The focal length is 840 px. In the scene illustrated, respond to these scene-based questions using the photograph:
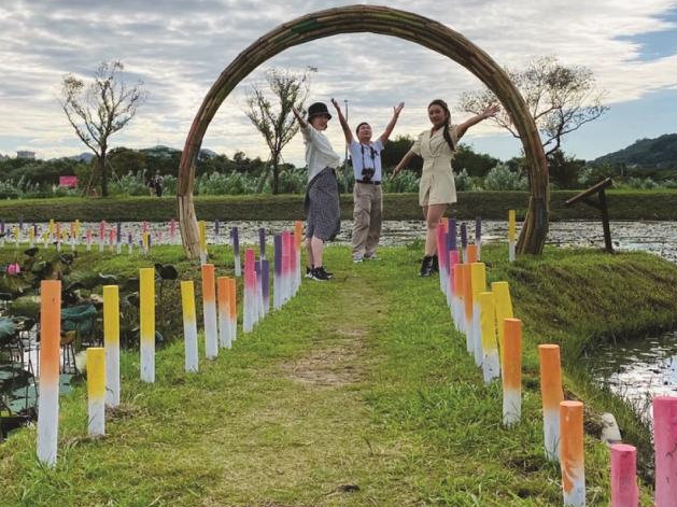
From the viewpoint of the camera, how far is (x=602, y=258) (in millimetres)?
12888

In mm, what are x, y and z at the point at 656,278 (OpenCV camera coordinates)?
(4609, 346, 12547)

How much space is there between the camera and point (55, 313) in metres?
4.58

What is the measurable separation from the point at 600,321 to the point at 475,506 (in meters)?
7.59

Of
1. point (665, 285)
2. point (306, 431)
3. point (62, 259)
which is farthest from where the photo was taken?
point (665, 285)

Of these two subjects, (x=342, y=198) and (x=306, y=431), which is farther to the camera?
(x=342, y=198)

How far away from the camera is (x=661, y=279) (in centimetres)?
1255

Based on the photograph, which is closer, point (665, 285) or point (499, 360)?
point (499, 360)

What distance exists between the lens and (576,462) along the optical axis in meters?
3.71

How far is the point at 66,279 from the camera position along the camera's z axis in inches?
336

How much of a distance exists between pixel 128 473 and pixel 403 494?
137 centimetres

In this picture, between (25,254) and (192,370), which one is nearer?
(192,370)

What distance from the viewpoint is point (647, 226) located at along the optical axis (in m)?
27.0

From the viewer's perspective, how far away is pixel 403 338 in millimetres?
7251

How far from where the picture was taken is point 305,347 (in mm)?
7214

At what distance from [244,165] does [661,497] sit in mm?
53593

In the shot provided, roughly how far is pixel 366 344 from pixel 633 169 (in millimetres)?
59604

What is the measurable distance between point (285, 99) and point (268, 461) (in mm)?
36291

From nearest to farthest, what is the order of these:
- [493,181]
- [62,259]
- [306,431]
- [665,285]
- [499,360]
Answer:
[306,431] < [499,360] < [62,259] < [665,285] < [493,181]

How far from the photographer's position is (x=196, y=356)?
6.21 meters

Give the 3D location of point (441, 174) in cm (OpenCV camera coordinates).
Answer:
(134, -103, 1100)

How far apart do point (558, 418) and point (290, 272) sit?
5.66 meters

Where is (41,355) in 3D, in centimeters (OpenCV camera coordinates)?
(-161, 56, 450)
